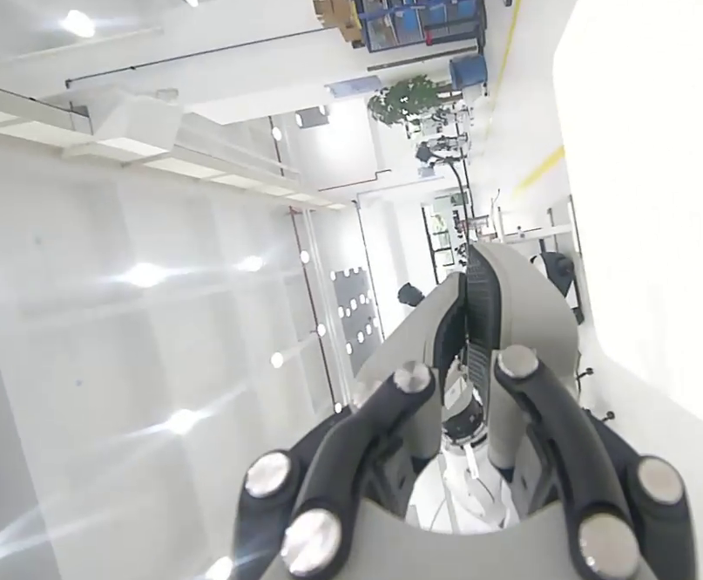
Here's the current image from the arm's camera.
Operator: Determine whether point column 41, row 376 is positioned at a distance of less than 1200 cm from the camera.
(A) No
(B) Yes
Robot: B
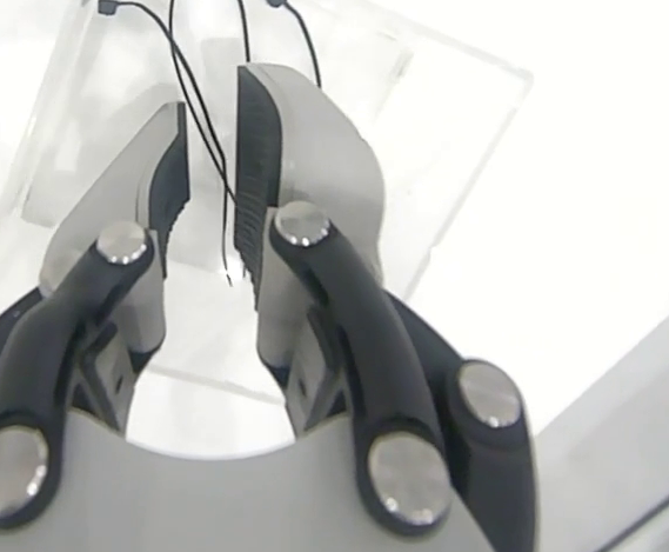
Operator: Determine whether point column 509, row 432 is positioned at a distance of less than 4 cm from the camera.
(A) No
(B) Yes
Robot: A
